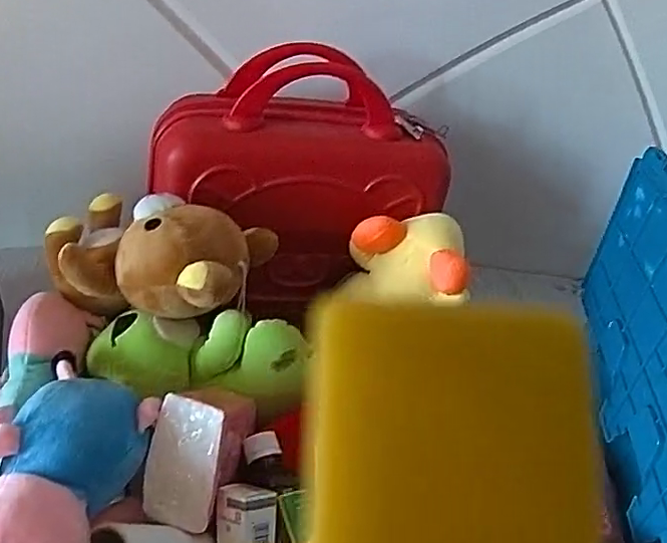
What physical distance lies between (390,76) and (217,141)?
0.845 feet

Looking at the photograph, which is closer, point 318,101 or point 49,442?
point 49,442

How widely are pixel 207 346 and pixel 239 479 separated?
122mm

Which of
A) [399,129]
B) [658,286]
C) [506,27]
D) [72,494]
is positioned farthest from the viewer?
[506,27]

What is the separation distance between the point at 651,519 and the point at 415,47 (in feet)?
1.84

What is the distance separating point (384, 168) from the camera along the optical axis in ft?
1.98

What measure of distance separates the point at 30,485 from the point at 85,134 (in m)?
0.49

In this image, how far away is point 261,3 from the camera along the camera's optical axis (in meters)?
0.65

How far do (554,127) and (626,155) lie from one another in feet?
0.41

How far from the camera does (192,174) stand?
1.852 ft

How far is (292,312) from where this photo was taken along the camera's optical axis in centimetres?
64.9

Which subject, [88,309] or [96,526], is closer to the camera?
[96,526]

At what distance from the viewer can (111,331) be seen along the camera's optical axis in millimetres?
516

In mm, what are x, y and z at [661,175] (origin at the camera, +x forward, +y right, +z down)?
(555, 319, -115)

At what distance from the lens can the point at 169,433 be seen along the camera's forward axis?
40.0 cm

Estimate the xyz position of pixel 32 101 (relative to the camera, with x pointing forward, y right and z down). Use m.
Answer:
(0.663, -0.349, -0.224)

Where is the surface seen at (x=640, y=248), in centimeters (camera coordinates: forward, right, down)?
(56.5, 30.1, -3.8)

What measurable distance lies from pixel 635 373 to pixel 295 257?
1.141ft

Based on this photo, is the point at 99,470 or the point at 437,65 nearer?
the point at 99,470

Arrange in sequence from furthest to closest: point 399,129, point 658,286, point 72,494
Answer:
point 399,129 → point 658,286 → point 72,494

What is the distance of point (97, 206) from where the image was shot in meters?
0.57

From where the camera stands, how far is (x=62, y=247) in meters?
0.51

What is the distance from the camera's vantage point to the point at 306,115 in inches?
24.06
